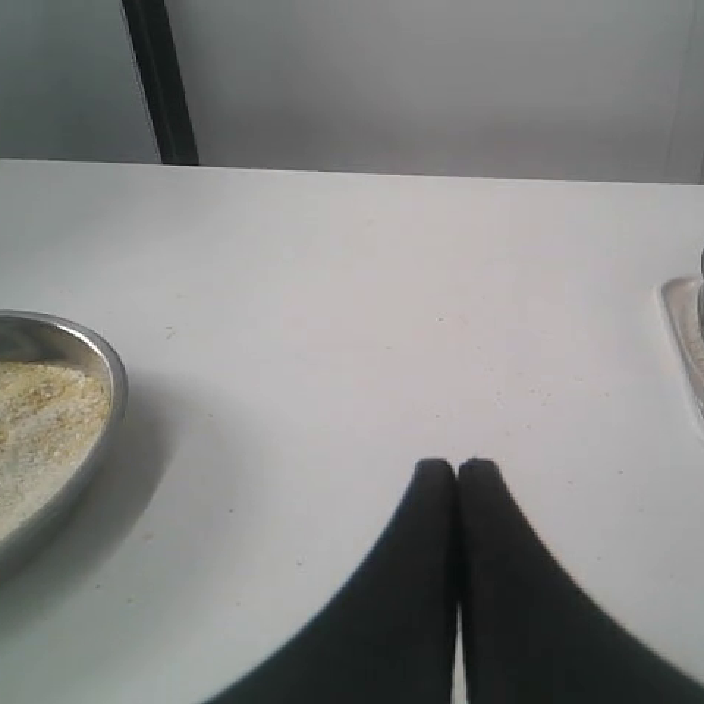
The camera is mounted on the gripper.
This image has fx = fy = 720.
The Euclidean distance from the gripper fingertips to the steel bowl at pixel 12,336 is 43.9 centimetres.
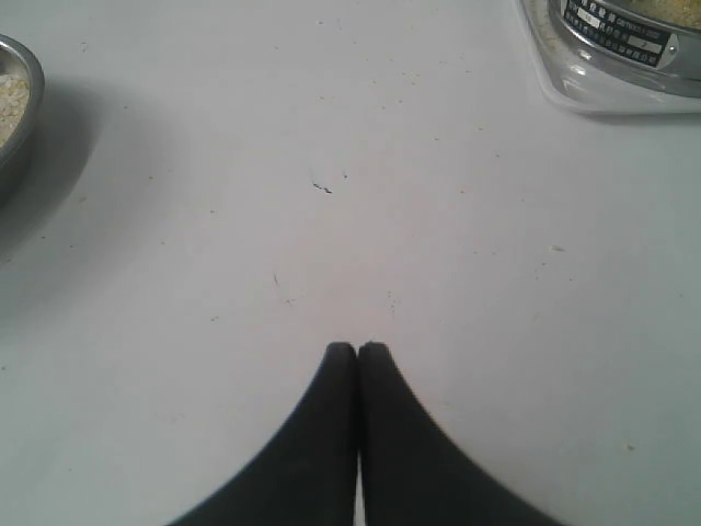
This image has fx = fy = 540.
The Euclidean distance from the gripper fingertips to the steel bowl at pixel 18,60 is 35.4 centimetres.
